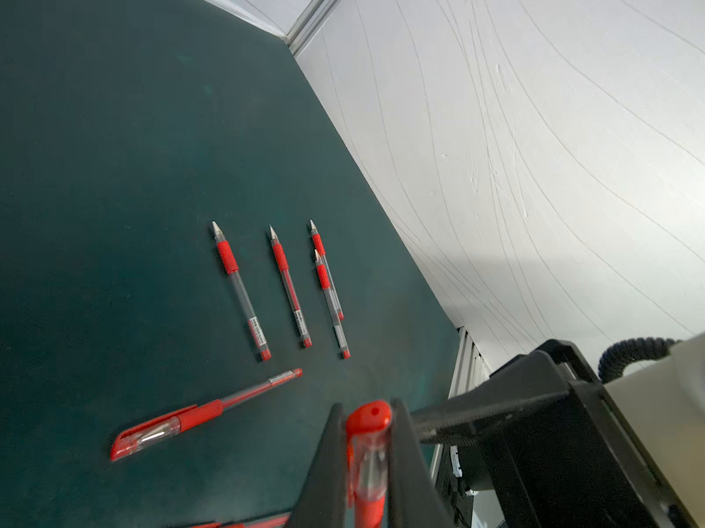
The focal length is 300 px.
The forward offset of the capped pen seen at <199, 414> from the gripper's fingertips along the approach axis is 78 millimetres.
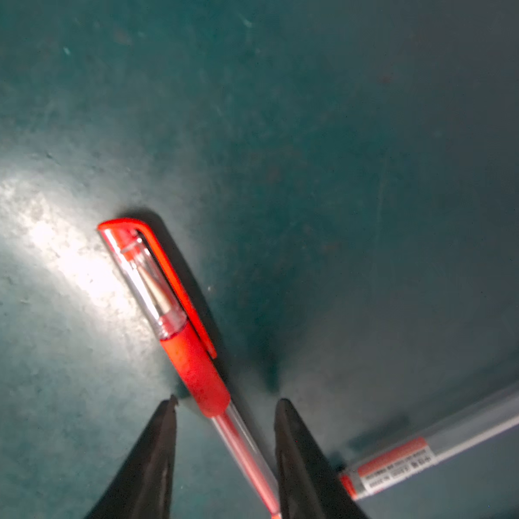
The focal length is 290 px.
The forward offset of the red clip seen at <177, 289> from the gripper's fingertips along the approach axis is 14 millimetres.
